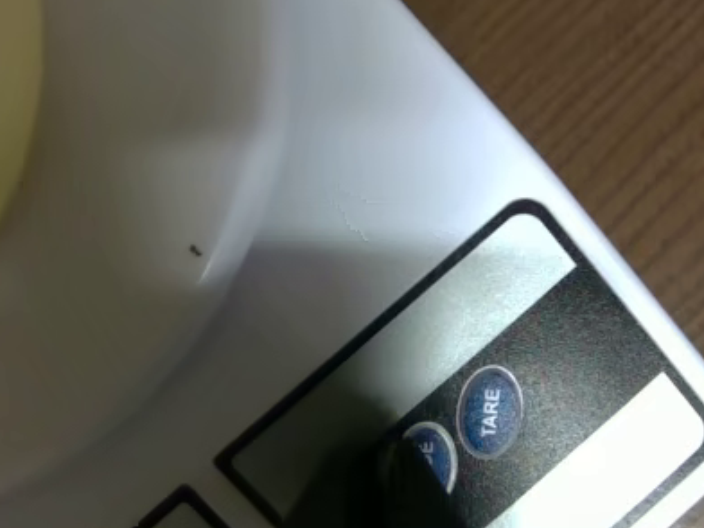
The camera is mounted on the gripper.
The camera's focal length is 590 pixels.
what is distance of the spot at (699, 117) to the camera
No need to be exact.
12 centimeters
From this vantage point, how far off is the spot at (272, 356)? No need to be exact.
9 centimeters
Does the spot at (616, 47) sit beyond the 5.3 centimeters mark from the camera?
Yep
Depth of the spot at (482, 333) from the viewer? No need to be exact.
9 centimeters
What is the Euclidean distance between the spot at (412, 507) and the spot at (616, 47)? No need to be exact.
10 centimeters
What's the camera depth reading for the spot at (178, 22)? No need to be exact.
8 centimeters
